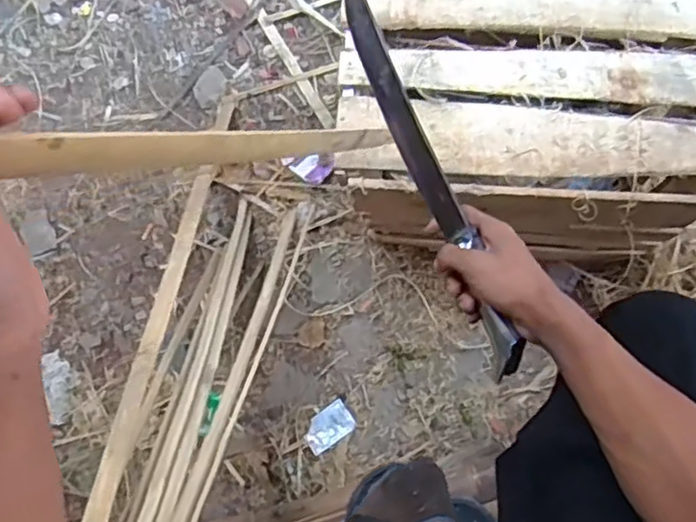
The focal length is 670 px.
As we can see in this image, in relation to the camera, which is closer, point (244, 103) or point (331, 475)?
point (331, 475)

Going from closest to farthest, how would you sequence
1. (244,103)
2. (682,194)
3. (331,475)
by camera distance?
(682,194), (331,475), (244,103)

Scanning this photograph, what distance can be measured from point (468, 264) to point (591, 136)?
410 millimetres

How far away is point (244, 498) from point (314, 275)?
40.6cm

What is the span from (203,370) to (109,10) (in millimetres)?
886

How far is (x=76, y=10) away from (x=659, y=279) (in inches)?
50.82

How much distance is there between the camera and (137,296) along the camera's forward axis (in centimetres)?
130.5

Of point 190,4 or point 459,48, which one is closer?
point 459,48

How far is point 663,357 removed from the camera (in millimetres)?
540

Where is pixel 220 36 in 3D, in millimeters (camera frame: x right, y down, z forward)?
(-262, -468, 1375)

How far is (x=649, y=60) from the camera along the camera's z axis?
34.43 inches

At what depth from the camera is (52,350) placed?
1.300 m

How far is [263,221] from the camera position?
1298mm

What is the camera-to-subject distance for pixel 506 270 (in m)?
0.539

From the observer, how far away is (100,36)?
4.604 feet

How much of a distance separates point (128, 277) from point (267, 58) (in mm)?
517

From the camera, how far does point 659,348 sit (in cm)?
54.4

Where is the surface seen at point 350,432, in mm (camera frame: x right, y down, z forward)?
(7, 303, 1214)

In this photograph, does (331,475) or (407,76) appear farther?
(331,475)

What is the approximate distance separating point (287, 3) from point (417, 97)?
62.5 cm

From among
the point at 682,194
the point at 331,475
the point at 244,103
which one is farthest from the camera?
the point at 244,103

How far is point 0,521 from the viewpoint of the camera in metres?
0.261

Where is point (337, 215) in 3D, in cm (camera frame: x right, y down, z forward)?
(-1.6, -9.1, 128.4)
